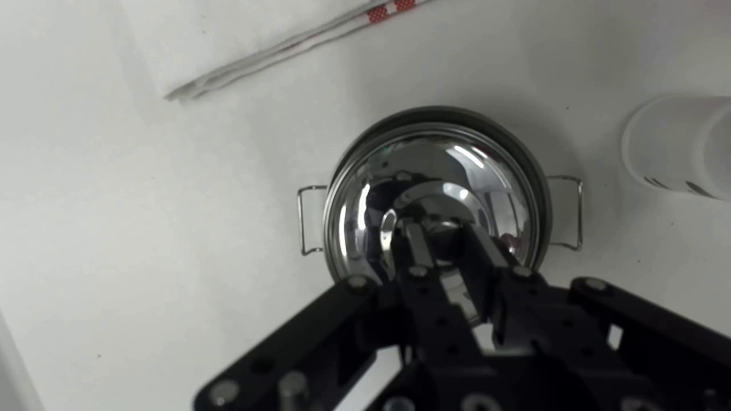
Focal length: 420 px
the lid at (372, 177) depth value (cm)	18
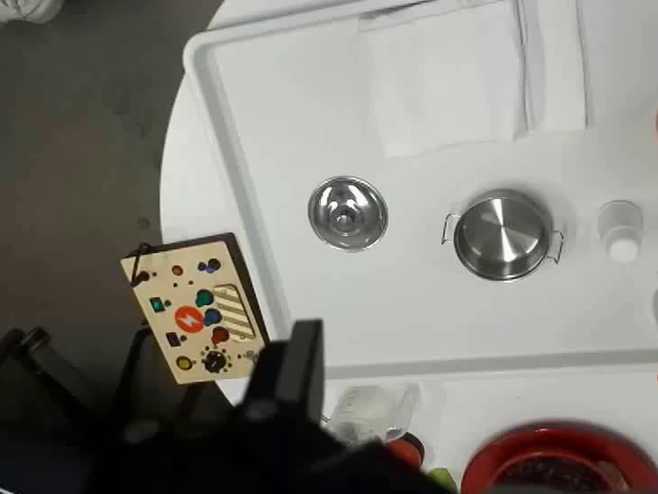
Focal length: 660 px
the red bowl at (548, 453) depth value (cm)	78
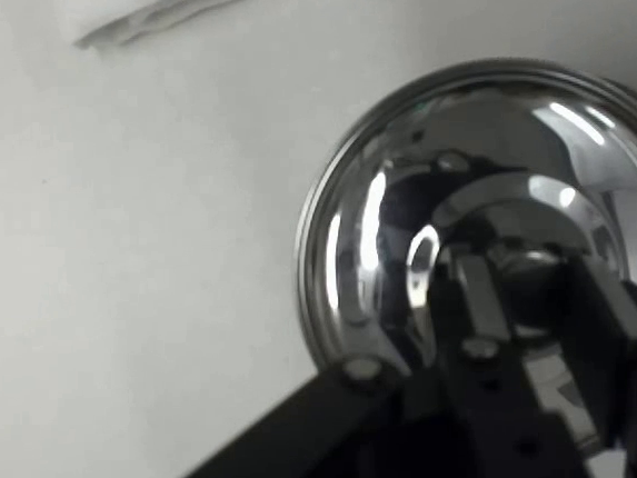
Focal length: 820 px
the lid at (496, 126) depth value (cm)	18
